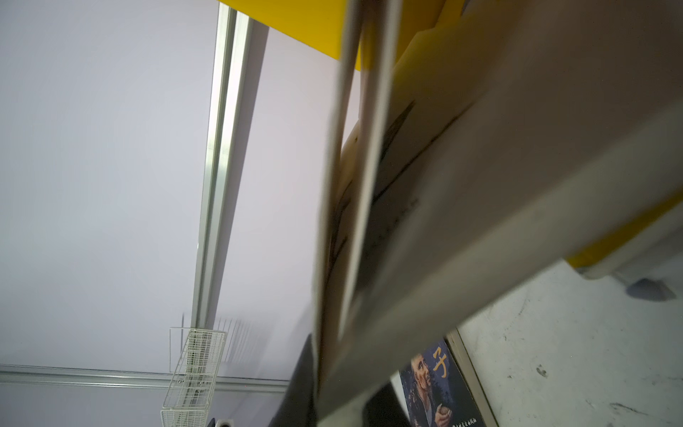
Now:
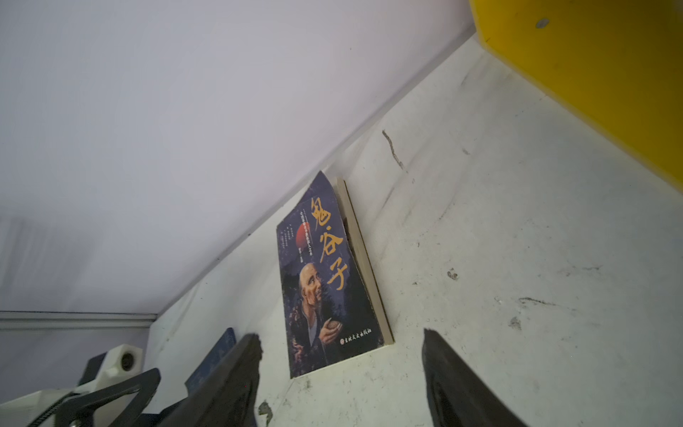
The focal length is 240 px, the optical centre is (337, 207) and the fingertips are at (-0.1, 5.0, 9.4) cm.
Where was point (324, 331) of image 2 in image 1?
[438, 415]
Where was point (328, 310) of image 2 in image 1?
[438, 396]
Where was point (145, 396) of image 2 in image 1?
out of view
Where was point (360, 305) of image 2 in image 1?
[463, 394]
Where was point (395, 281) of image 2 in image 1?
[491, 372]
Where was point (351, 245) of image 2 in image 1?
[445, 338]
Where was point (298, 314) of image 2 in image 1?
[415, 397]
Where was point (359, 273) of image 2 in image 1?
[456, 364]
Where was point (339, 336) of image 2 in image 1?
[450, 422]
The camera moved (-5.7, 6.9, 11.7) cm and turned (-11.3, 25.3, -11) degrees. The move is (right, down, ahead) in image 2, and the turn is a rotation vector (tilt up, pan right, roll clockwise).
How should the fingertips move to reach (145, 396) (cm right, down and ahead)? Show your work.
Match in image 1: out of view, so can't triangulate
Depth ≈ 21.6 cm
Right of the camera ≈ -17.3 cm
Down from the camera ≈ 16.0 cm
From the fingertips = (right, down, depth) - fingertips = (-17.3, 16.0, 21.6) - (-0.1, 5.0, 9.4) = (-17.2, 11.0, 12.2) cm
Would the fingertips close on that exact spot? no
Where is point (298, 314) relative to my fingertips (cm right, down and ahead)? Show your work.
Match in image 1: (415, 397)
Lens distortion: small, but non-square pixels can throw off triangulation
Depth ≈ 32.1 cm
Right of the camera ≈ -5.3 cm
Down from the camera ≈ 13.5 cm
From the fingertips = (right, down, depth) - fingertips = (-5.3, 13.5, 32.1) - (-0.1, 5.0, 9.4) = (-5.2, 8.5, 22.7) cm
Would the fingertips close on that exact spot? no
